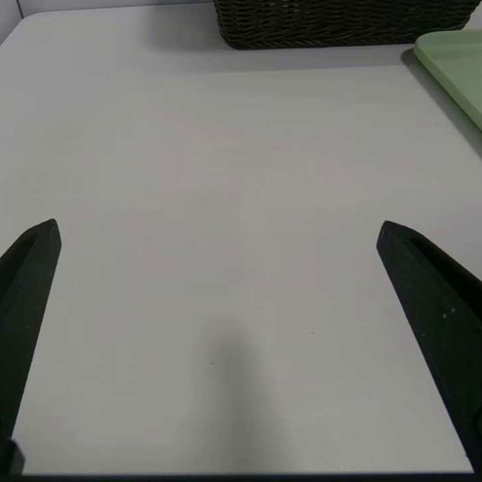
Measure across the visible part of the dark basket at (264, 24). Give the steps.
True size ≈ 23.4 cm
Opposite edges: (219, 24), (464, 24)
Apparent size = 464 - 219 = 245 px
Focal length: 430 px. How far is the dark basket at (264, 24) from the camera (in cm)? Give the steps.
Depth = focal length × true size / apparent size = 430 × 23.4 / 245 = 41.1 cm
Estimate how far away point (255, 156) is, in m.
0.306
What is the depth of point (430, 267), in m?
0.097
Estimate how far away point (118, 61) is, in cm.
43.8
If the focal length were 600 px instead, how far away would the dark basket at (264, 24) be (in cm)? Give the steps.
Depth = focal length × true size / apparent size = 600 × 23.4 / 245 = 57.3 cm
